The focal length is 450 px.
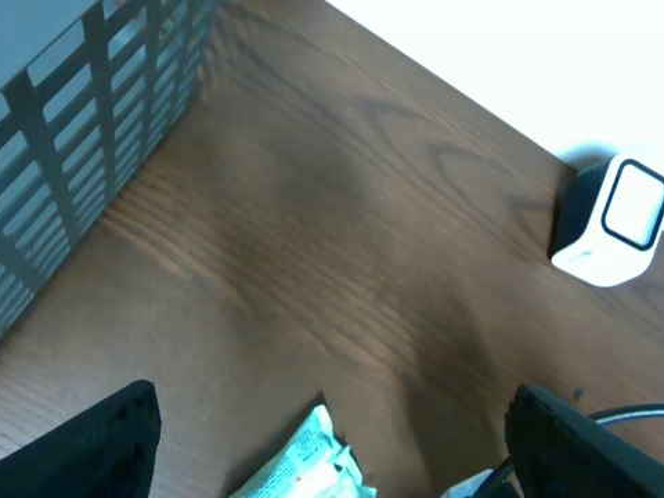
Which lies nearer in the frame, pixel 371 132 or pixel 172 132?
pixel 172 132

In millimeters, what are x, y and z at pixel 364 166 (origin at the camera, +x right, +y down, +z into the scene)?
(33, -83, 456)

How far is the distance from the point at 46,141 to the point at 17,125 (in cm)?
2.7

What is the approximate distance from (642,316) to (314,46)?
490mm

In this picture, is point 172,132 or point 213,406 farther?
point 172,132

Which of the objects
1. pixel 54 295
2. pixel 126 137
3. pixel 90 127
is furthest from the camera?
pixel 54 295

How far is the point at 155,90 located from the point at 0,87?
0.546 feet

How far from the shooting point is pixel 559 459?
2.95 inches

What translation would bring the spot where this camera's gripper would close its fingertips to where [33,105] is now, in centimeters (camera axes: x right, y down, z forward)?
(-9.7, -8.1, 5.2)

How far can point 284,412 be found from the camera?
1.186 feet

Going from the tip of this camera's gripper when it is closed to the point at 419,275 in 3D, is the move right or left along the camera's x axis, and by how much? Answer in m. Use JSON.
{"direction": "right", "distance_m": 0.088}

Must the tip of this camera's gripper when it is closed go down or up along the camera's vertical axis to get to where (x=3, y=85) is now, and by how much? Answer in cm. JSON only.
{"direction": "up", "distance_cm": 7.1}

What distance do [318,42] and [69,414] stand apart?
0.415 metres

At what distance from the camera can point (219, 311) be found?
0.366m

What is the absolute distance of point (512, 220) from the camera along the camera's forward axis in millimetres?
504

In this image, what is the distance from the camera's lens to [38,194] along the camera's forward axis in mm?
193

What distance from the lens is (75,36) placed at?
14.5 cm

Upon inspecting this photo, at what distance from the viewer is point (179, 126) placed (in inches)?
15.74

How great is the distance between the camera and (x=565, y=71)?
466mm

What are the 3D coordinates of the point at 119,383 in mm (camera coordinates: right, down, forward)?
(-156, 99, 327)

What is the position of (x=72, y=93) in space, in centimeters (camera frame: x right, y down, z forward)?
(-9.7, -5.8, 16.6)

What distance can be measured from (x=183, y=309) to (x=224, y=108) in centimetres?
19.2

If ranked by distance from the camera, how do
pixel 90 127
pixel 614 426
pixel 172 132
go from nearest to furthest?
pixel 90 127, pixel 172 132, pixel 614 426

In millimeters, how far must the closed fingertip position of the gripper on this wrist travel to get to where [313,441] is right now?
269

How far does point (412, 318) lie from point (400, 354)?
0.037m

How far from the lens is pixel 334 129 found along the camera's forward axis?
0.456m

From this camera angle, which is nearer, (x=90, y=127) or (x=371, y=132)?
(x=90, y=127)
